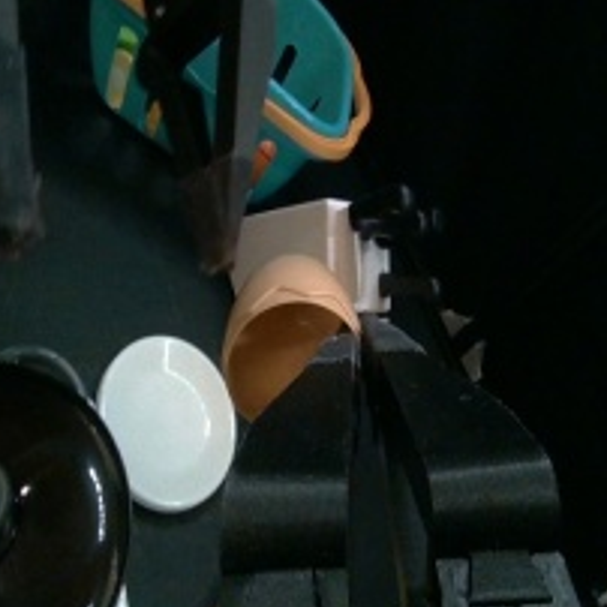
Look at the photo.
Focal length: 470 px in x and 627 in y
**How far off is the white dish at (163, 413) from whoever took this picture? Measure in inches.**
roughly 14.7 inches

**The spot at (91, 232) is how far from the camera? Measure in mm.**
roughly 416 millimetres

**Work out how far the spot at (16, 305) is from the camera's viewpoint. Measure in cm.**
roughly 35.4 centimetres

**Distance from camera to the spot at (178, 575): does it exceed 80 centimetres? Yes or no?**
no

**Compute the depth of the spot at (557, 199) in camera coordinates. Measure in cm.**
roughly 68.6 centimetres

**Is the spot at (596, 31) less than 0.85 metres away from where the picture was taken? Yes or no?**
yes

